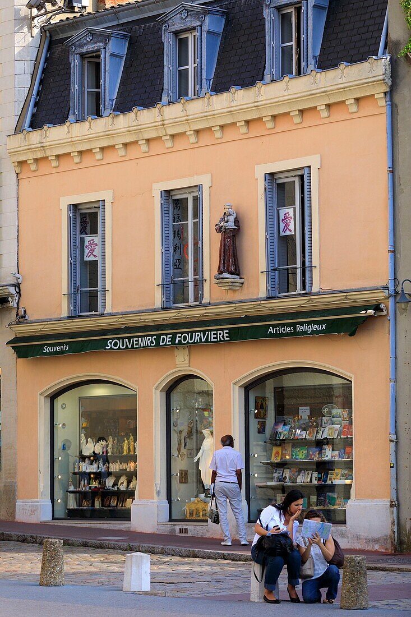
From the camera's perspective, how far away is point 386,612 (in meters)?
12.2

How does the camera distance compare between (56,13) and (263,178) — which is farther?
(56,13)

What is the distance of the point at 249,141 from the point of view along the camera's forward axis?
21672mm

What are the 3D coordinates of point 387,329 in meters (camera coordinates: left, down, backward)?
(-2.90, 0.34, -19.50)

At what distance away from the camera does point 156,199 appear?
22.8 m

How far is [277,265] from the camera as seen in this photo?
21.2 m

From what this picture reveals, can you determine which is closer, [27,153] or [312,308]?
[312,308]

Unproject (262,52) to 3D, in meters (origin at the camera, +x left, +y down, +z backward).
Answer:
(-1.00, -4.53, -21.62)

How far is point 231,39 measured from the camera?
73.3 ft

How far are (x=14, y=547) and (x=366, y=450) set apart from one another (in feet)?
19.8

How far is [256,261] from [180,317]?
1783 millimetres

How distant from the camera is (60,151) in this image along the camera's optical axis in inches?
950

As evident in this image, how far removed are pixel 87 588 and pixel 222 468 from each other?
566 centimetres

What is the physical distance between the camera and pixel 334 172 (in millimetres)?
20422

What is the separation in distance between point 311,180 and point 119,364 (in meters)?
5.34

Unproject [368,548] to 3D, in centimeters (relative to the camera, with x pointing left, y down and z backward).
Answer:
(-256, 377, -1920)

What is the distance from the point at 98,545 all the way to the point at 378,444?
193 inches

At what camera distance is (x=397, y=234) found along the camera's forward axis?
19.6 metres

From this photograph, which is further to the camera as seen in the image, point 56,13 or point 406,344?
point 56,13

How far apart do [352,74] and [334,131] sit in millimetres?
1084

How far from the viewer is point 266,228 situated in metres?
21.2
